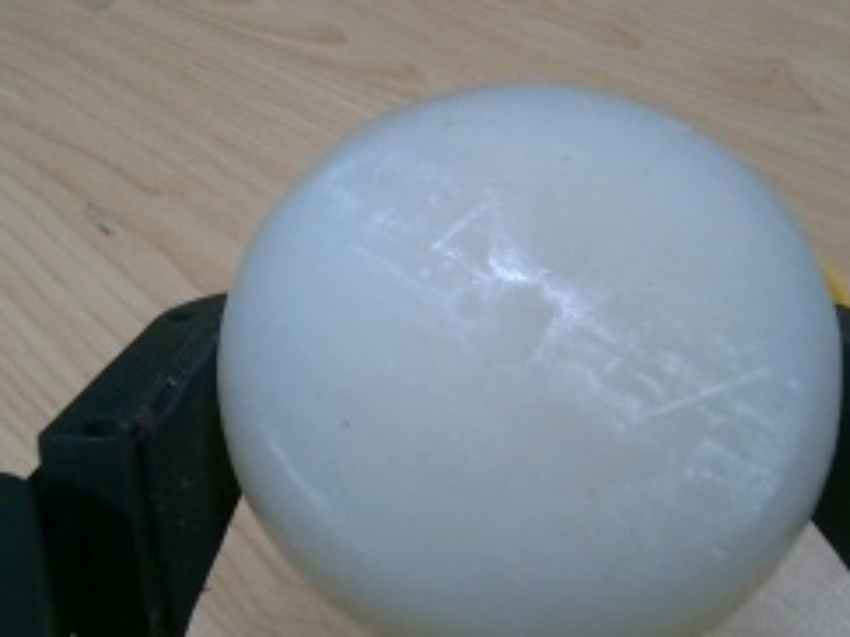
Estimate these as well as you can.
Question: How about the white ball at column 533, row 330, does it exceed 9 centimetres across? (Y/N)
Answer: N

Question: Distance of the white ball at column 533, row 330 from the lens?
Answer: 0.071 metres

